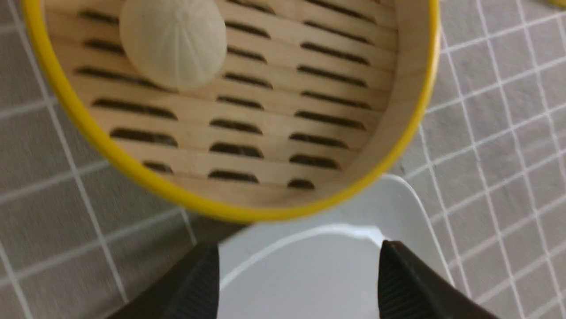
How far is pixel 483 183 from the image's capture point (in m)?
0.334

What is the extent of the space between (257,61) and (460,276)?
0.768ft

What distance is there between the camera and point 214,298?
109 mm

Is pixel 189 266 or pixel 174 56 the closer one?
pixel 189 266

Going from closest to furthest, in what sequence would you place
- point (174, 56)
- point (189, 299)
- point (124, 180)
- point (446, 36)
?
point (189, 299) < point (174, 56) < point (124, 180) < point (446, 36)

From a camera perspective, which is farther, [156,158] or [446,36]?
[446,36]

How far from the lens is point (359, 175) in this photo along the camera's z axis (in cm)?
22.8

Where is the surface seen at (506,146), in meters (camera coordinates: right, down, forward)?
(0.189, -0.015, 0.345)

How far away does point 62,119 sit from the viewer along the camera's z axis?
8.78 inches

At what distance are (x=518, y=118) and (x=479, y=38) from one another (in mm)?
78

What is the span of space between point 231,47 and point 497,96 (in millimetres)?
242

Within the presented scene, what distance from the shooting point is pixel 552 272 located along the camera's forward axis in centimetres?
35.7

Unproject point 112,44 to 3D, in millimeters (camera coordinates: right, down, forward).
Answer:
(-85, -59, 197)

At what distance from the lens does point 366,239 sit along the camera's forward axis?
0.279m

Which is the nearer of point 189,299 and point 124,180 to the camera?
point 189,299

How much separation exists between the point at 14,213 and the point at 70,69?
0.087 metres

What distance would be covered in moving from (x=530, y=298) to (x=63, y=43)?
39.3cm

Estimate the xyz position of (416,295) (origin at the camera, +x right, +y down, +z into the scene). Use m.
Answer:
(0.028, 0.028, 0.087)

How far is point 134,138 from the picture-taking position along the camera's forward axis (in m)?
0.206

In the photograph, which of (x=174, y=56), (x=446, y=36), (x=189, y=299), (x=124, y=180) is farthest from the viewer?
(x=446, y=36)

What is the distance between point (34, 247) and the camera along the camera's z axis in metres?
0.216

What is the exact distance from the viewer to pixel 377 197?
0.274 metres

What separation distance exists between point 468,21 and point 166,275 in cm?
33.6
